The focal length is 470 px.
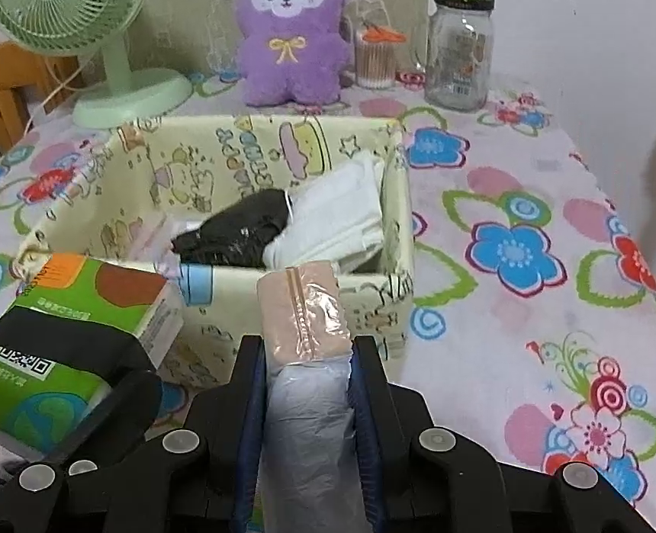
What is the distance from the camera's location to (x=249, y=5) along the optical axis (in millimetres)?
510

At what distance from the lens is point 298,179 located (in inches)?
12.54

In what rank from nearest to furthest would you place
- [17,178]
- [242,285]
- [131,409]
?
[131,409] < [242,285] < [17,178]

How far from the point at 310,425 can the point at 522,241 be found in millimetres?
298

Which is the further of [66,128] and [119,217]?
[66,128]

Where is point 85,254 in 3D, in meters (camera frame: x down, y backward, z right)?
(-0.005, -0.253, -0.143)

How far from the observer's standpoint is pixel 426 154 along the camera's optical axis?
450 millimetres

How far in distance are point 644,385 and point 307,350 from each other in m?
0.25

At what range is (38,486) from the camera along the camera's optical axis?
6.1 cm

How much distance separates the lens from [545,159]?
444mm

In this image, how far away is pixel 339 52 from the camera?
52.1 centimetres

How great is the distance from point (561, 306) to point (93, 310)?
287 millimetres

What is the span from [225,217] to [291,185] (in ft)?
0.22

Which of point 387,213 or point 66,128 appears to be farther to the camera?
point 66,128

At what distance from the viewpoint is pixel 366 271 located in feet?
0.82

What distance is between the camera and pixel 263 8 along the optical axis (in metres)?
0.50

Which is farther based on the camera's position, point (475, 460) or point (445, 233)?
point (445, 233)

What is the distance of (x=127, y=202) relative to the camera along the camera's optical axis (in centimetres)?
30.1

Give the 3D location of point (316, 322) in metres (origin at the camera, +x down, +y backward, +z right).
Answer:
(0.014, -0.117, -0.003)

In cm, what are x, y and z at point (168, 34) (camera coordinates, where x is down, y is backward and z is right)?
(-34.7, -61.6, -23.8)

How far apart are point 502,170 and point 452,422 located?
276 mm

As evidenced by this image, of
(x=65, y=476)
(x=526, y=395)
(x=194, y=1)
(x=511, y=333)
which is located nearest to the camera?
(x=65, y=476)
